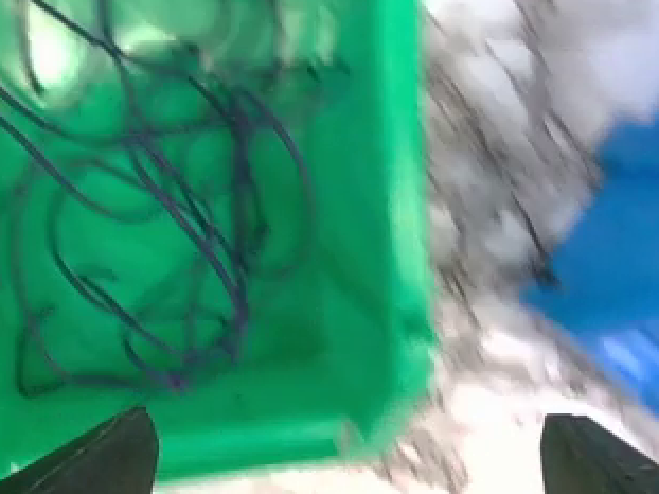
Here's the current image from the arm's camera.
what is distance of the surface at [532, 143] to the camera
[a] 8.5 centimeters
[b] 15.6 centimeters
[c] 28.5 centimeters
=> [c]
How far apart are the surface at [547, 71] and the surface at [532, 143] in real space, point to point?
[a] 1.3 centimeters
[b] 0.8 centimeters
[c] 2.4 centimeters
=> [c]
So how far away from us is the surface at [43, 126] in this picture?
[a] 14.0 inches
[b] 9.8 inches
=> [b]
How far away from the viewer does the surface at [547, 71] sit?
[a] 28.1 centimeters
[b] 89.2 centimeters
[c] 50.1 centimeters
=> [a]
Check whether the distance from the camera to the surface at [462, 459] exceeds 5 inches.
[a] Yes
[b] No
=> [a]
